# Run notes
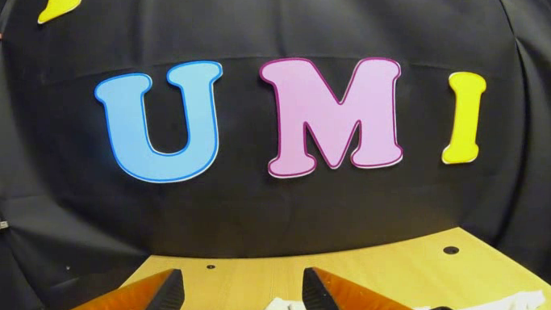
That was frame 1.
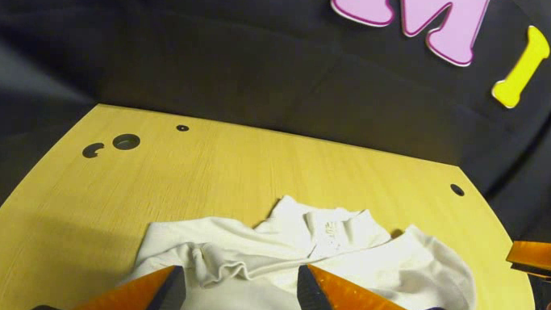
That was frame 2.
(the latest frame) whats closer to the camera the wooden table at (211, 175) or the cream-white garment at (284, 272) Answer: The cream-white garment.
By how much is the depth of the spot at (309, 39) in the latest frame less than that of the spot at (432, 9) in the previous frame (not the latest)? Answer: 0.128m.
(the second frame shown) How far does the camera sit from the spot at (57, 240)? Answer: 0.224m.
